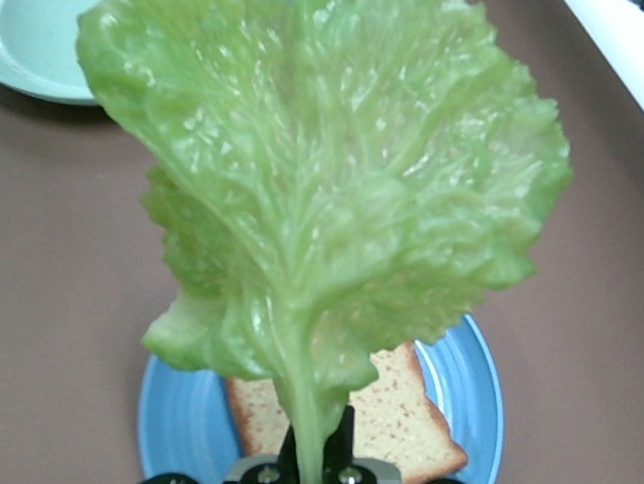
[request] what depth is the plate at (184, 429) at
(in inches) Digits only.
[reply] 11.6
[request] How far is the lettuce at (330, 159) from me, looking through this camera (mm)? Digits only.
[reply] 119
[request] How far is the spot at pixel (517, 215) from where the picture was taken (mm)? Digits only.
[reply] 120
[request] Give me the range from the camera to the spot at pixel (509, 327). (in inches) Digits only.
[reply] 14.1
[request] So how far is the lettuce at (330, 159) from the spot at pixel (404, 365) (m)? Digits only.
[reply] 0.217
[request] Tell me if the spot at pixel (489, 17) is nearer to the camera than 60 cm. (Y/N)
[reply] Y.
